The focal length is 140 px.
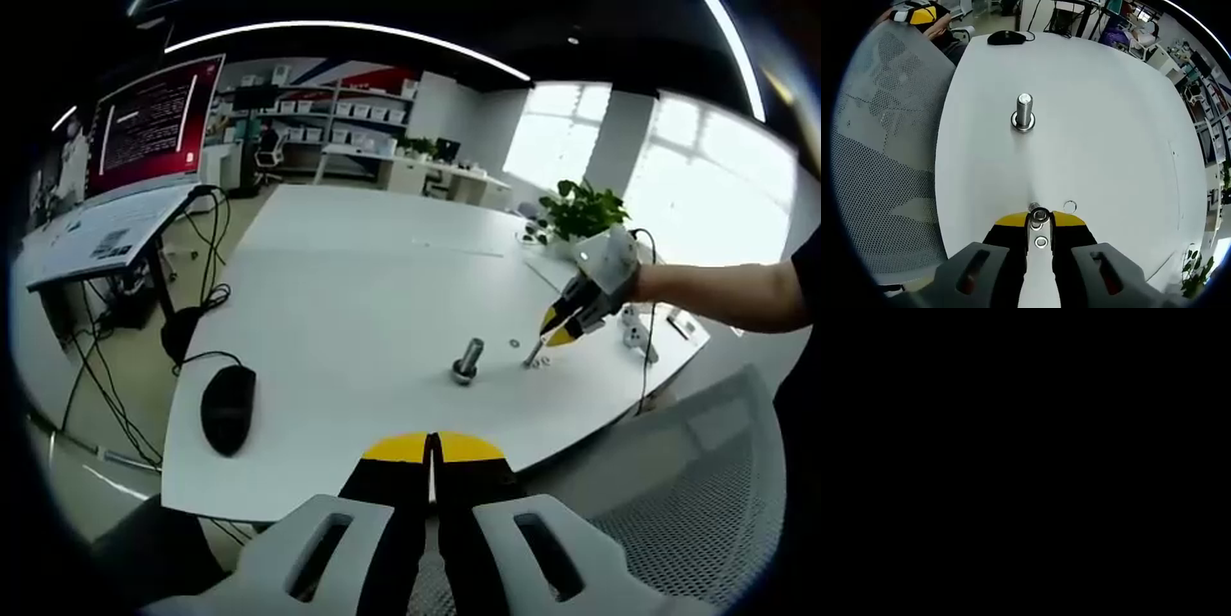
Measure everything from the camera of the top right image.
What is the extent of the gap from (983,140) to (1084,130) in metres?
0.170

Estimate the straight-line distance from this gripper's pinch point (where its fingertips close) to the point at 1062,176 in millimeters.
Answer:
78

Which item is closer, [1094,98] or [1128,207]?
[1128,207]

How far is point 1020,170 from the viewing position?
0.193 metres

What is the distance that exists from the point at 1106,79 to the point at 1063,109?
0.635 ft

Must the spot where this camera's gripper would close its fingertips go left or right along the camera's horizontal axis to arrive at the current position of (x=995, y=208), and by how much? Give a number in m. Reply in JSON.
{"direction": "left", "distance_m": 0.066}

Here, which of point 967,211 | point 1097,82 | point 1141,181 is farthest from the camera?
point 1097,82

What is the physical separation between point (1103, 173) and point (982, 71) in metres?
0.324

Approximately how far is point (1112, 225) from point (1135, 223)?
0.215 feet

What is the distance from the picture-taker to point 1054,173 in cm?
19.7

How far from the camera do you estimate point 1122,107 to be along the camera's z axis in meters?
0.262

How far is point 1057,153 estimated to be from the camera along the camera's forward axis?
0.680 ft

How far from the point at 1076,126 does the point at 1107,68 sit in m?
0.274

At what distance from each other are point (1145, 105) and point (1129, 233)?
0.350m

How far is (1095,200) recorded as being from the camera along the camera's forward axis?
192mm

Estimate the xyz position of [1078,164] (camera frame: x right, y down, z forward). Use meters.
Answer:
(0.068, 0.018, 0.206)

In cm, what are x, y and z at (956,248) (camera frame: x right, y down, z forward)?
(-12.0, 14.8, 14.4)

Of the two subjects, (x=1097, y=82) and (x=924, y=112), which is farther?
(x=1097, y=82)

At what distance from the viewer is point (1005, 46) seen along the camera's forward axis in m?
0.291

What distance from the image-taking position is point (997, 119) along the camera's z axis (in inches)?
8.39

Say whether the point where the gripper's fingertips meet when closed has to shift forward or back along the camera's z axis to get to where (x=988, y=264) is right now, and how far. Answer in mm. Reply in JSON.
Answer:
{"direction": "back", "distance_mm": 83}

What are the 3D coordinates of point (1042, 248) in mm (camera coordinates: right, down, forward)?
(12, 139, 162)

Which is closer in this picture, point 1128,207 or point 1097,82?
point 1128,207

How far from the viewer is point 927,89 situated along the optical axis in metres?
0.191

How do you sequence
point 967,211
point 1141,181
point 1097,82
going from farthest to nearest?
point 1097,82
point 1141,181
point 967,211

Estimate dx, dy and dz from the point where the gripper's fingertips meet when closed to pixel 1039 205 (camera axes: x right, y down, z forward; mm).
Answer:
(-5, 17, 52)

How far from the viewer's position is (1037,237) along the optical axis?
16.7 cm
